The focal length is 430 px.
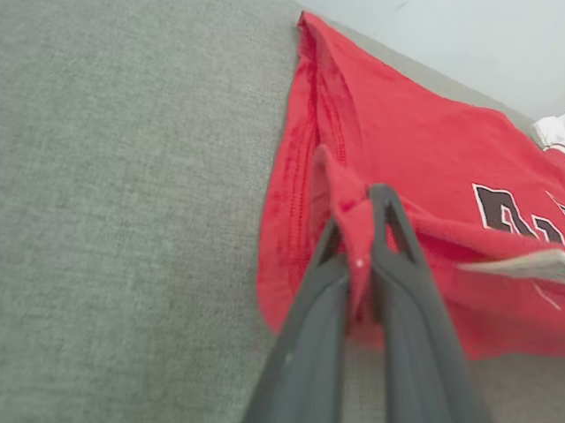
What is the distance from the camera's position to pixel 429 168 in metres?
0.265

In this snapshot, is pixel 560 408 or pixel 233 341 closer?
pixel 233 341

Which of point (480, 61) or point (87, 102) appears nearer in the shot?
point (87, 102)

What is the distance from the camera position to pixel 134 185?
0.584 ft

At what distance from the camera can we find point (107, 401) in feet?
0.449

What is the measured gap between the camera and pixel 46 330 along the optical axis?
140mm

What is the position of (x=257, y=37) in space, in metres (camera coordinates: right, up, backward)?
(-0.016, 0.118, -0.289)

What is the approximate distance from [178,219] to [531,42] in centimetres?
64.7

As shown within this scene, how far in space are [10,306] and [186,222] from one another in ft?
0.202

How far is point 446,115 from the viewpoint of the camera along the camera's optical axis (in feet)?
1.070

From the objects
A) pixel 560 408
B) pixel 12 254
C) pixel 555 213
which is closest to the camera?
pixel 12 254

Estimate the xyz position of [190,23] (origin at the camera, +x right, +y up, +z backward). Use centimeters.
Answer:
(-5.5, 11.4, -26.4)

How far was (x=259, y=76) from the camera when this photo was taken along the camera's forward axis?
0.257m

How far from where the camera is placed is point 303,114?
24.7 centimetres

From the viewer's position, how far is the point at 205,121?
21.4cm

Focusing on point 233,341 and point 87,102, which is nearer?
point 233,341

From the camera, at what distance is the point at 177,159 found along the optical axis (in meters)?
0.194

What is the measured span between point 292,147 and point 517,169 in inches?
8.35

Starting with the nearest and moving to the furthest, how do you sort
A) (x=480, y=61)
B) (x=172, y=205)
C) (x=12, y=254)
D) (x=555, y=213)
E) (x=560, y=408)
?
1. (x=12, y=254)
2. (x=172, y=205)
3. (x=560, y=408)
4. (x=555, y=213)
5. (x=480, y=61)

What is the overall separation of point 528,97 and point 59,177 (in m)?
0.728

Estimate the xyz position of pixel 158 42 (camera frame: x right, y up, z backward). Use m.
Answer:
(-0.065, 0.091, -0.237)

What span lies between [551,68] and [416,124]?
1.660 ft

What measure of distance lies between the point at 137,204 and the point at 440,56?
0.569 metres
